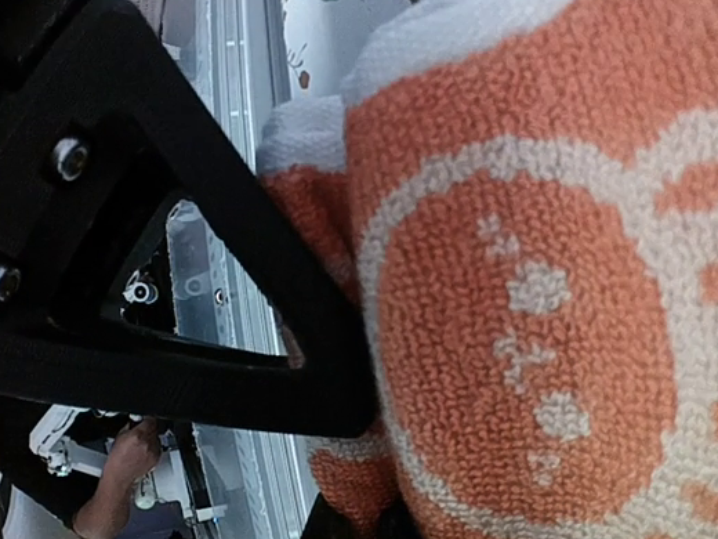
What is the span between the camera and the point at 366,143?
0.062 meters

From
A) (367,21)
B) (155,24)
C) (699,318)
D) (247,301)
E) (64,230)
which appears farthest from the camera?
(155,24)

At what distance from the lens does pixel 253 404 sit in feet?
0.237

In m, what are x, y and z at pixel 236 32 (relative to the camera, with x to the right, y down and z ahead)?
(-0.060, -0.116, 0.206)

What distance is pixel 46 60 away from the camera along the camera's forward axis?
0.168ft

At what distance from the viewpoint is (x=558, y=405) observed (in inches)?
1.91

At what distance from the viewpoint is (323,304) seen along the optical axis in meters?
0.076

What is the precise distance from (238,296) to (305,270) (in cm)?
16.6

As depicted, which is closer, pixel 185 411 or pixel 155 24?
pixel 185 411

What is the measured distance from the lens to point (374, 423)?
8.1cm

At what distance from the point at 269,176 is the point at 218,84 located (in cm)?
20.1

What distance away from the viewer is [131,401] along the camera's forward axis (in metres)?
0.064

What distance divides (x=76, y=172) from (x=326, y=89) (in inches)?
2.97

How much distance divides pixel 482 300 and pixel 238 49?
0.202 metres

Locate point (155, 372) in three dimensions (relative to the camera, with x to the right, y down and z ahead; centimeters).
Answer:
(-3.1, 1.6, 6.6)

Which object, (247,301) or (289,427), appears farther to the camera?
(247,301)

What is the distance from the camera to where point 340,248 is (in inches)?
3.04

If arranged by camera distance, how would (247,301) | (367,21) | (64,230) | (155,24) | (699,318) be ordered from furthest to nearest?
(155,24) > (247,301) > (367,21) > (64,230) > (699,318)

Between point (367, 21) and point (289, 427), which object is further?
point (367, 21)

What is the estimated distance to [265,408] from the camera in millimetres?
73

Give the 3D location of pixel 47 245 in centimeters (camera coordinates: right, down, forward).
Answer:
(-4.8, -0.4, 6.2)

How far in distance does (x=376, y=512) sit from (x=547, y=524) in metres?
0.037

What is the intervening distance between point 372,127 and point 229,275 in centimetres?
18.6
